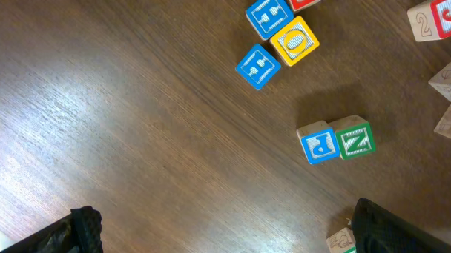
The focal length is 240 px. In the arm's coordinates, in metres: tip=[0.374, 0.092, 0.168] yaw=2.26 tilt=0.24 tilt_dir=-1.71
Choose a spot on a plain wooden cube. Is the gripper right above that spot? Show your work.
Plain wooden cube: pixel (442, 81)
Where the gripper would land: (244, 120)
Offset right in the image: about 0.172 m
Offset up in the image: about 0.046 m
Image right, in the arm's axes = (cos(yaw), sin(yaw)) = (cos(2.26), sin(2.26)) = (-0.636, 0.772)
Image up, in the arm's axes = (-sin(yaw), cos(yaw)) = (-0.772, -0.636)
Move = offset right * image right + offset up * image up = 0.172 * (-0.636, 0.772) + 0.046 * (-0.772, -0.636) = (-0.145, 0.104) m
New position = tip + move = (0.374, 0.092) + (-0.145, 0.104) = (0.229, 0.196) m
Distance to move = sqrt((-0.145)^2 + 0.104^2) = 0.178 m
Lined up (within 0.02 m)? 0.178 >= 0.02, so no
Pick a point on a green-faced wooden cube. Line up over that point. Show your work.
Green-faced wooden cube: pixel (351, 128)
Where the gripper would land: (244, 120)
Offset right in the image: about 0.098 m
Offset up in the image: about 0.004 m
Image right, in the arm's axes = (cos(yaw), sin(yaw)) = (cos(2.26), sin(2.26)) = (-0.636, 0.772)
Image up, in the arm's axes = (-sin(yaw), cos(yaw)) = (-0.772, -0.636)
Move = offset right * image right + offset up * image up = 0.098 * (-0.636, 0.772) + 0.004 * (-0.772, -0.636) = (-0.065, 0.073) m
New position = tip + move = (0.374, 0.092) + (-0.065, 0.073) = (0.309, 0.165) m
Distance to move = sqrt((-0.065)^2 + 0.073^2) = 0.098 m
Lined up before the move (within 0.02 m)? 0.098 >= 0.02, so no
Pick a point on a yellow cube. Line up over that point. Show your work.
Yellow cube: pixel (294, 41)
Where the gripper would land: (244, 120)
Offset right in the image: about 0.040 m
Offset up in the image: about 0.078 m
Image right, in the arm's axes = (cos(yaw), sin(yaw)) = (cos(2.26), sin(2.26)) = (-0.636, 0.772)
Image up, in the arm's axes = (-sin(yaw), cos(yaw)) = (-0.772, -0.636)
Move = offset right * image right + offset up * image up = 0.040 * (-0.636, 0.772) + 0.078 * (-0.772, -0.636) = (-0.086, -0.019) m
New position = tip + move = (0.374, 0.092) + (-0.086, -0.019) = (0.288, 0.073) m
Distance to move = sqrt((-0.086)^2 + (-0.019)^2) = 0.088 m
Lined up before the move (within 0.02 m)? 0.088 >= 0.02, so no
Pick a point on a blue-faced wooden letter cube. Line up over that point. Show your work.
Blue-faced wooden letter cube: pixel (257, 67)
Where the gripper would land: (244, 120)
Offset right in the image: about 0.011 m
Offset up in the image: about 0.056 m
Image right, in the arm's axes = (cos(yaw), sin(yaw)) = (cos(2.26), sin(2.26)) = (-0.636, 0.772)
Image up, in the arm's axes = (-sin(yaw), cos(yaw)) = (-0.772, -0.636)
Move = offset right * image right + offset up * image up = 0.011 * (-0.636, 0.772) + 0.056 * (-0.772, -0.636) = (-0.050, -0.027) m
New position = tip + move = (0.374, 0.092) + (-0.050, -0.027) = (0.324, 0.065) m
Distance to move = sqrt((-0.050)^2 + (-0.027)^2) = 0.057 m
Lined up before the move (within 0.02 m)? 0.057 >= 0.02, so no
